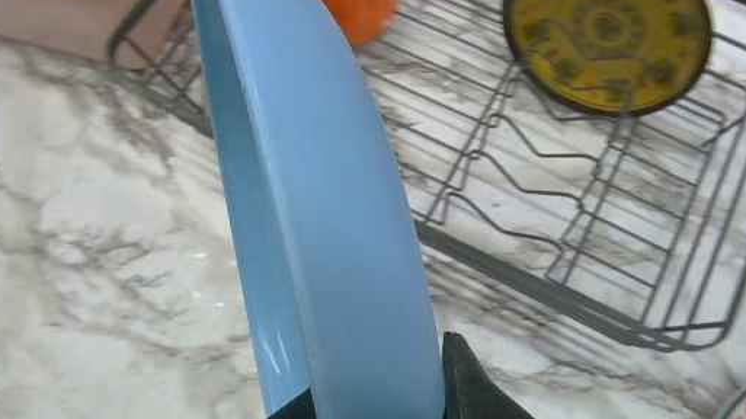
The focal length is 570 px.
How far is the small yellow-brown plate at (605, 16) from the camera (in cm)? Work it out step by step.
True size ~ 14.4 cm
Edge pixels: (503, 22), (710, 22)
Size in the image = 710 - 503 = 207 px
Depth = focal length * true size / size in the image = 570 * 14.4 / 207 = 39.7 cm
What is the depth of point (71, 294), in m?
0.41
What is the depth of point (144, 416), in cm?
39.0
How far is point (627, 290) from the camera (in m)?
0.43
